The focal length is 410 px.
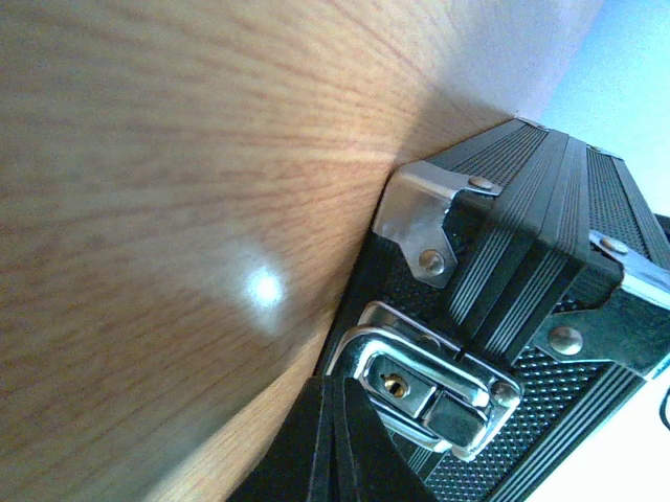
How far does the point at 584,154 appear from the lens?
0.19 metres

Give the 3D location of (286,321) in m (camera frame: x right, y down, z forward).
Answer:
(-0.009, 0.013, 0.080)

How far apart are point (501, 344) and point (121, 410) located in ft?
0.25

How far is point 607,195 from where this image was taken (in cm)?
13.4

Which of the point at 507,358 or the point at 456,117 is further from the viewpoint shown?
the point at 456,117

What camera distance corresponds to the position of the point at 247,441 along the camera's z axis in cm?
9.9

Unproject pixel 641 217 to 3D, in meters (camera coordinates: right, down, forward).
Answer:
(0.093, -0.011, 0.121)

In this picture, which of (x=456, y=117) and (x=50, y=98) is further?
(x=456, y=117)

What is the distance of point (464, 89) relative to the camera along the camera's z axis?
112 mm

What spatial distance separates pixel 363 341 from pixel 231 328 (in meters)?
0.04

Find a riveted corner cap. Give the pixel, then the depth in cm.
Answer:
[414, 204], 9.1 cm

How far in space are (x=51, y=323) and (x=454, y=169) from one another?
0.10 m

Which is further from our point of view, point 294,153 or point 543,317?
point 543,317

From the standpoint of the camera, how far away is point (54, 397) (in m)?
0.04

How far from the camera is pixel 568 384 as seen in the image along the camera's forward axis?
3.46 inches

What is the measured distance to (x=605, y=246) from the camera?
8.6 cm

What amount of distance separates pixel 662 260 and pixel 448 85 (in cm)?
6.3

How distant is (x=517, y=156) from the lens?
0.14m

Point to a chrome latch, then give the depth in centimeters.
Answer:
[419,388], 9.4 centimeters
